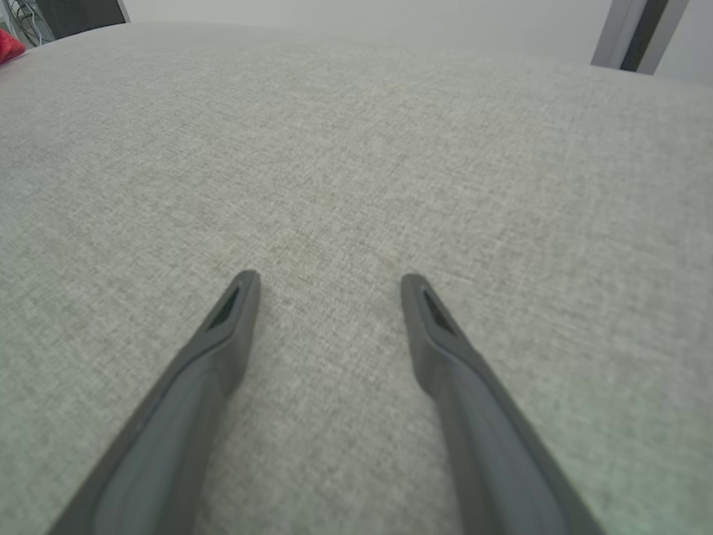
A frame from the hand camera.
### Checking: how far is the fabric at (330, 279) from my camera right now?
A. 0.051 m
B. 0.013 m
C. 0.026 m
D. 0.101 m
D. 0.101 m

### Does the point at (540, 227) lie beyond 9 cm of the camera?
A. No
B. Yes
B. Yes

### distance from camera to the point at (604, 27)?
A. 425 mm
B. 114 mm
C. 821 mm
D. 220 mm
A. 425 mm

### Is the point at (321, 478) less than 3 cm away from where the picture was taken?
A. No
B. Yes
A. No

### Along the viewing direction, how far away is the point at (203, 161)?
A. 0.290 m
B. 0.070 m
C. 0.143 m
C. 0.143 m

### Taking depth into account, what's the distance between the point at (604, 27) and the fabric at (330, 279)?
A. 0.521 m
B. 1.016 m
A. 0.521 m

